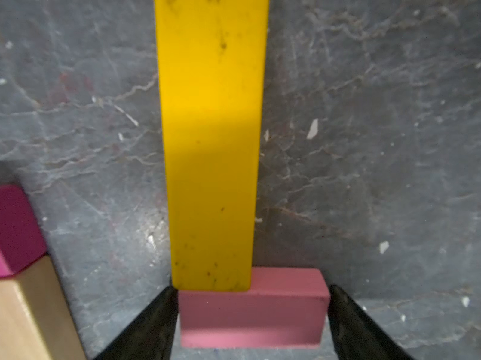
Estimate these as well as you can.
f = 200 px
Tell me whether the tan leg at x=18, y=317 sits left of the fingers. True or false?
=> True
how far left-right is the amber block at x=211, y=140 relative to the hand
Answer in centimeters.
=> The horizontal offset in the image from the tool tip to the amber block at x=211, y=140 is 1.5cm to the left.
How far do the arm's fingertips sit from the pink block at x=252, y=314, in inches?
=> The separation between the fingertips and the pink block at x=252, y=314 measures 0.5in.
